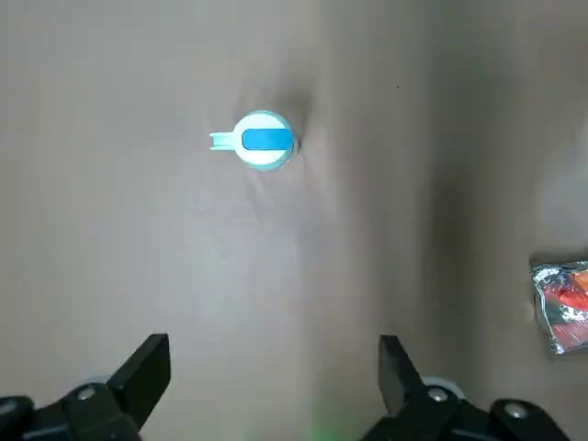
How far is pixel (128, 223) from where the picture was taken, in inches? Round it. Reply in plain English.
The distance between the lens and pixel (128, 223) is 23 in.
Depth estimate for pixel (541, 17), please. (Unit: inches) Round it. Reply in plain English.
Relative to the camera, pixel (541, 17) sits at a depth of 21 in.
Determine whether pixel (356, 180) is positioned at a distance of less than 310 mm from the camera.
no
